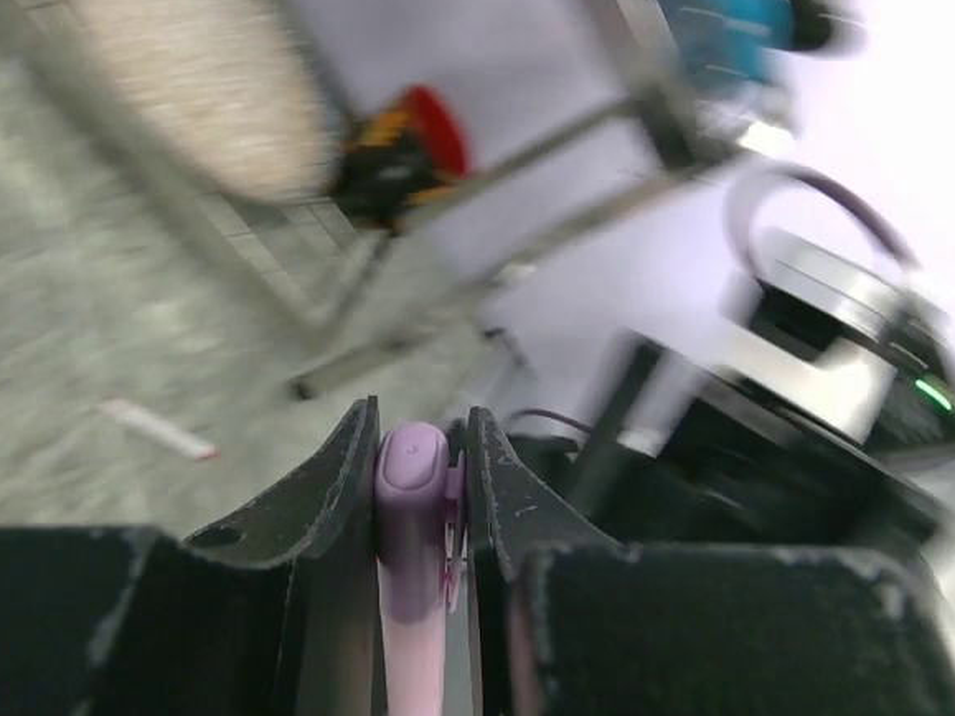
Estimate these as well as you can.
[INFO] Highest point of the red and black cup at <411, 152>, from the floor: 14 cm
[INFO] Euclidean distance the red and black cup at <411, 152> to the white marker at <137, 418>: 31 cm
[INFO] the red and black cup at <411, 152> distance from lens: 57 cm
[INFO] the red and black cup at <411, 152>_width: 10 cm
